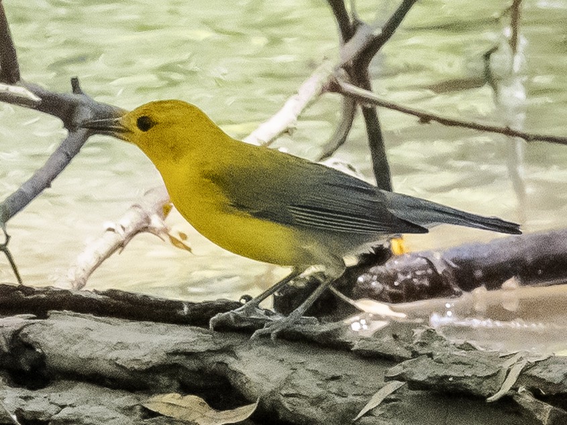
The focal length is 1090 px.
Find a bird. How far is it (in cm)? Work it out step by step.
Pixel: (272, 200)
Opposite edges: (84, 127), (520, 230)
Size in pixels = √((520 − 84)² + (230 − 127)²) = 448 px
Real size ≈ 13.3 cm
Distance from the camera = focal length × real size / size in pixels = 1090 × 13.3 / 448 = 32.4 cm
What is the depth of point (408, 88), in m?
0.393
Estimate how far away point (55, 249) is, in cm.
39.9
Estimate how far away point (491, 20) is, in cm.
38.7
